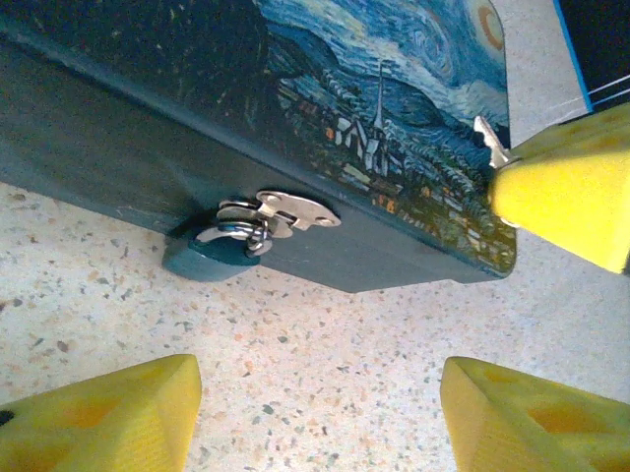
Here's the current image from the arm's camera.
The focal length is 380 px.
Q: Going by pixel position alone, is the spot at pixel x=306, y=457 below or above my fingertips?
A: below
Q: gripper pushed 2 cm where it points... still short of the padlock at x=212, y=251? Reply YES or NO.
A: YES
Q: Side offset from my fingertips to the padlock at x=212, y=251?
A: 3.3 cm left
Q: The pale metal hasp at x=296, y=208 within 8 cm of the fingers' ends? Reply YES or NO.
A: YES
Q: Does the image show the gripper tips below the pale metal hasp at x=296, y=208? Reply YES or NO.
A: YES
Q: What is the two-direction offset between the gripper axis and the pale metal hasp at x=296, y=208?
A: 0.6 cm left; 3.7 cm up
